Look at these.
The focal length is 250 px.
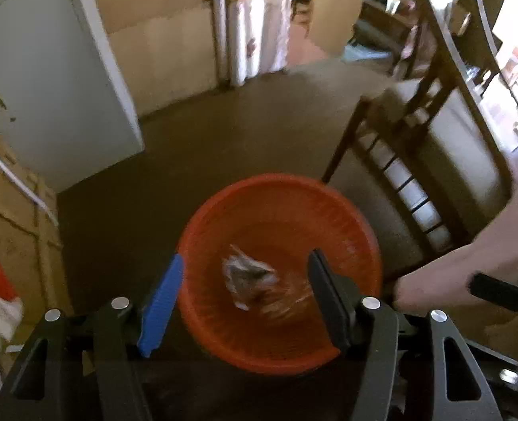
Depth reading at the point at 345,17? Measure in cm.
about 132.9 centimetres
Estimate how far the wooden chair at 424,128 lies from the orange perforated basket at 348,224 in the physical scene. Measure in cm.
about 35.8 centimetres
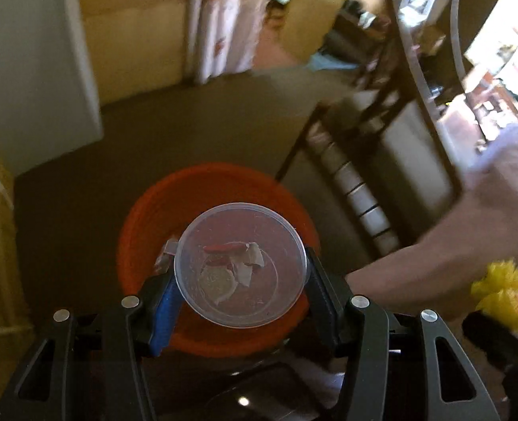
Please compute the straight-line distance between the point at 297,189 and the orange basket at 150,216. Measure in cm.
about 80.2 centimetres
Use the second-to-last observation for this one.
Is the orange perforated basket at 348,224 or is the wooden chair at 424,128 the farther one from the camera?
the wooden chair
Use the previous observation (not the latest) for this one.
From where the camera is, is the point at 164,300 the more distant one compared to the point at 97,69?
no
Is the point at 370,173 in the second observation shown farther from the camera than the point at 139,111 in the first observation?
no
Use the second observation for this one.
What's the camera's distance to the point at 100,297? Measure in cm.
about 62.0 centimetres
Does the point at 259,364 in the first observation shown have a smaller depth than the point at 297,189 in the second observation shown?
yes
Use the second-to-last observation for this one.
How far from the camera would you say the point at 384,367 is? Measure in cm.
about 5.0 centimetres
